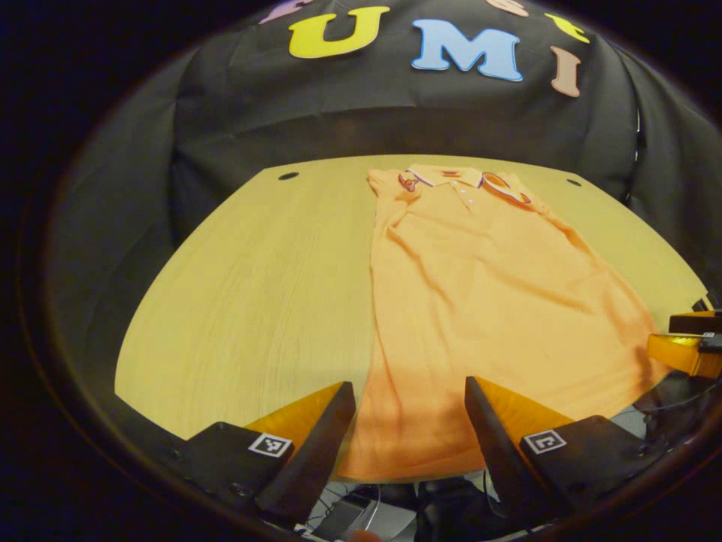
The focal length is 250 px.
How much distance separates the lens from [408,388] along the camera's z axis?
0.169m

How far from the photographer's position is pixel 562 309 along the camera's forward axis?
0.192m

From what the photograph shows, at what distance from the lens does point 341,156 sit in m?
0.745

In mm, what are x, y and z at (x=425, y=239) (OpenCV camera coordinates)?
(86, -50, 316)

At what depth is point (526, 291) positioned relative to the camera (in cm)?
22.0

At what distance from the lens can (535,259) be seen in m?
0.255

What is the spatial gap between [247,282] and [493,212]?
398 millimetres

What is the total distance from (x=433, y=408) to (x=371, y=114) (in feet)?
2.724

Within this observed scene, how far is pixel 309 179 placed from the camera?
573 millimetres

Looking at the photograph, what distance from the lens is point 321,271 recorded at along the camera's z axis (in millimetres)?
294

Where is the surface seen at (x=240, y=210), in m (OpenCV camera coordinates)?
(-0.279, -0.152, 0.482)

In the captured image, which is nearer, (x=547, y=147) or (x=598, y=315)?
(x=598, y=315)

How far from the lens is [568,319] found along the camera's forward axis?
18.1 cm

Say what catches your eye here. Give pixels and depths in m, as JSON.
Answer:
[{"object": "light wooden table", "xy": [258, 301], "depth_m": 0.266}, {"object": "black cloth wall", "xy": [378, 113], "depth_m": 0.612}, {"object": "orange shirt", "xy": [487, 301], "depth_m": 0.222}]

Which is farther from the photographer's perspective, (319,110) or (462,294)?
(319,110)

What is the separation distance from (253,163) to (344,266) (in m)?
0.769

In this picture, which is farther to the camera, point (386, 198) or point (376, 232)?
point (386, 198)

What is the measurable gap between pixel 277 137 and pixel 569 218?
905 mm
